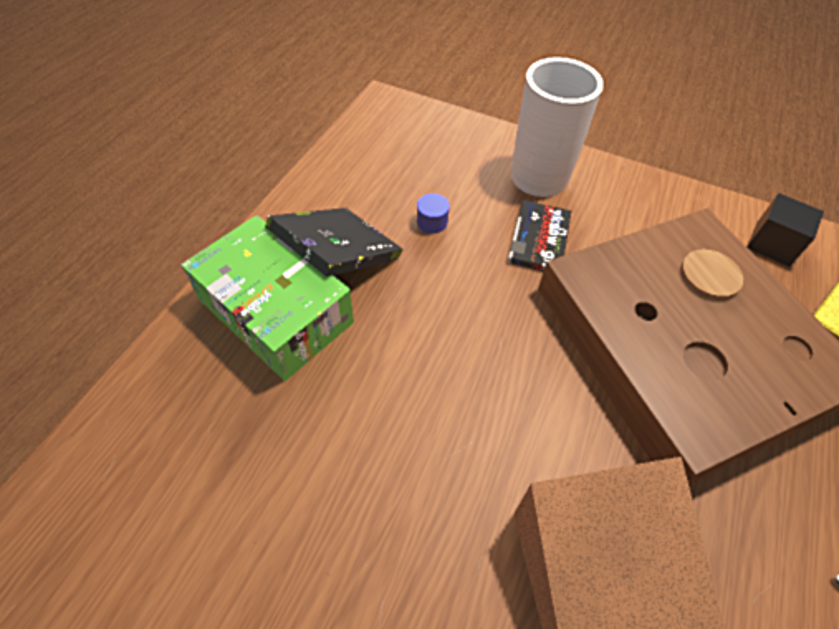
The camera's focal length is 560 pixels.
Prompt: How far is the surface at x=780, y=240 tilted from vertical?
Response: about 0 degrees

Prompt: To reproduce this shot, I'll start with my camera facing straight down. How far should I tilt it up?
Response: about 33 degrees

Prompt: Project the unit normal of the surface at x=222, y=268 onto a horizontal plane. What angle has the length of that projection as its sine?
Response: about 0 degrees

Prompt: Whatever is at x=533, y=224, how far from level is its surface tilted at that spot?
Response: about 0 degrees

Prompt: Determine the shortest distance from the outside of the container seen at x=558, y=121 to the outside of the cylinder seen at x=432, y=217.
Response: about 9 cm

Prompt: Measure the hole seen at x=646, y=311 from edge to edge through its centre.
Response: about 2 cm

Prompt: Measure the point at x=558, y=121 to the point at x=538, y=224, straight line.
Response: about 10 cm

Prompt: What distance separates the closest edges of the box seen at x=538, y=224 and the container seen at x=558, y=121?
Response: about 2 cm

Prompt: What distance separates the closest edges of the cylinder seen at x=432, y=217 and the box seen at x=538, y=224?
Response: about 7 cm

